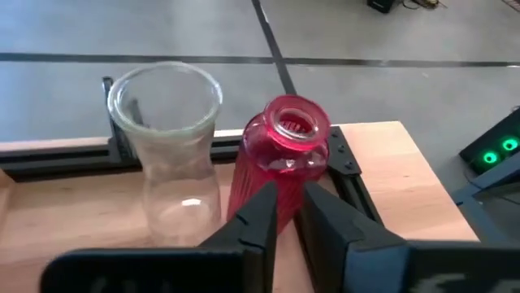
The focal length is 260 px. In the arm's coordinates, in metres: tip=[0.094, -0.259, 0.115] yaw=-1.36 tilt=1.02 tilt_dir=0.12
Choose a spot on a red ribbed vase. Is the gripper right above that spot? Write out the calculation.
Red ribbed vase: at (279, 155)
Going straight down, the gripper lands at: (255, 268)
Gap right in the picture: about -0.001 m
Gap up in the picture: about 0.027 m
Picture right, in the arm's axes = (cos(yaw), sin(yaw)) = (cos(-1.36), sin(-1.36)) = (0.209, -0.978)
Picture up, in the arm's axes = (-sin(yaw), cos(yaw)) = (0.978, 0.209)
Move = gap right * picture right + gap up * picture up = -0.001 * (0.209, -0.978) + 0.027 * (0.978, 0.209) = (0.026, 0.007) m
Goal = tip + move = (0.094, -0.259) + (0.026, 0.007) = (0.120, -0.252) m
Distance to move = sqrt(0.026^2 + 0.007^2) = 0.027 m
Lined up (within 0.02 m)? 0.027 >= 0.02, so no
